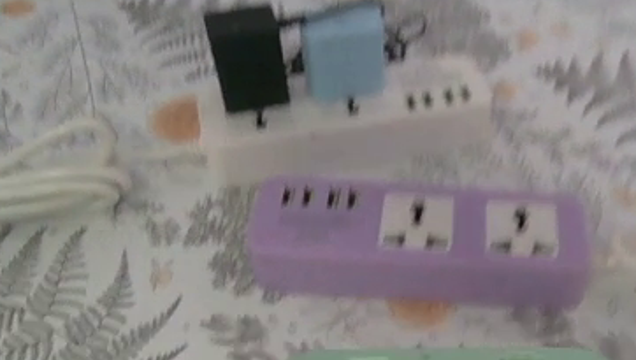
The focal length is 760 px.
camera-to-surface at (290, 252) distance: 34.9 cm
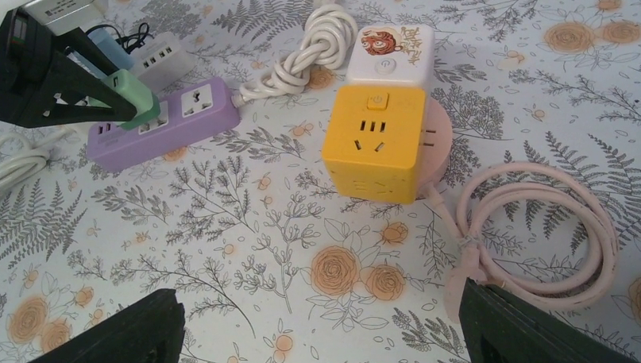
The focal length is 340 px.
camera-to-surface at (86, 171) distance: 38.3 cm
